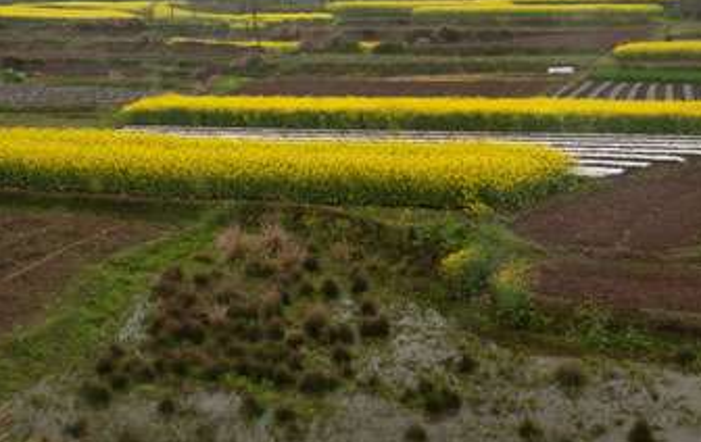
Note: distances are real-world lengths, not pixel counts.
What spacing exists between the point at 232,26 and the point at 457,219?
122 ft

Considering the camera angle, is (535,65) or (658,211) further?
(535,65)

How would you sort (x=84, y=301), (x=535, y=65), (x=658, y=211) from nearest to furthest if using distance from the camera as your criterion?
(x=84, y=301) → (x=658, y=211) → (x=535, y=65)

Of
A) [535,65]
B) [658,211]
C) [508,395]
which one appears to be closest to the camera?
[508,395]

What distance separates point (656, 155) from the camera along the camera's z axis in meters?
19.5

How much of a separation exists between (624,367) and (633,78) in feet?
84.8

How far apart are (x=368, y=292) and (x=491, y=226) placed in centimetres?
281

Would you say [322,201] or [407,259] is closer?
[407,259]

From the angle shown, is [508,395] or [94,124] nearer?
[508,395]

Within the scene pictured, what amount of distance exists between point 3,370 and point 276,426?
3.18 meters

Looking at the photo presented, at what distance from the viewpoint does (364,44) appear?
4293 cm

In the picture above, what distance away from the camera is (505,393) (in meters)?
9.02

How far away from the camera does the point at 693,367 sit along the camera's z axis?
9337mm

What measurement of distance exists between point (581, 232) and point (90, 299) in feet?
23.3

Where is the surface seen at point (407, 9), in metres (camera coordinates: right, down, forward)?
(3.40, -12.55, 52.66)

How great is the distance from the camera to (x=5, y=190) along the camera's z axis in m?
17.0

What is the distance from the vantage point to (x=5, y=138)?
762 inches

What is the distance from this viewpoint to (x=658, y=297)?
10664 millimetres

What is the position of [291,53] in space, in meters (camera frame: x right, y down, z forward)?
(-2.78, -7.85, 41.62)

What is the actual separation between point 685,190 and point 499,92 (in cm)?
1445

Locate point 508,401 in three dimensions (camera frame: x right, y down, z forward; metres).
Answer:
(1.51, 1.73, 8.84)

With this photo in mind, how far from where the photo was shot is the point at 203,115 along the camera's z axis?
25.6 meters

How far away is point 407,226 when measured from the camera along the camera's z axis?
45.8 feet
